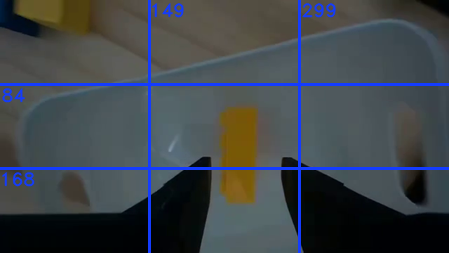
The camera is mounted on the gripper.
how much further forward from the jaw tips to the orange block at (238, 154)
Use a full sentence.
The approach depth from the fingertips to the orange block at (238, 154) is about 3.8 cm.

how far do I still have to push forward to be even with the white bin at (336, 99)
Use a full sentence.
The axial distance from the jaws to the white bin at (336, 99) is 7.7 cm.

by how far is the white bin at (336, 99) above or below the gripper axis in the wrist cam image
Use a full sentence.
In the eye-in-hand camera, the up/down gap between the gripper's aim and the white bin at (336, 99) is 1.5 cm up.

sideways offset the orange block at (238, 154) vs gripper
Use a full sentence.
The sideways correction needed to align the end effector with the orange block at (238, 154) is 0.3 cm to the left.

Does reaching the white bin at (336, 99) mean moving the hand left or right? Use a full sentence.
The white bin at (336, 99) is positioned to the gripper's right.

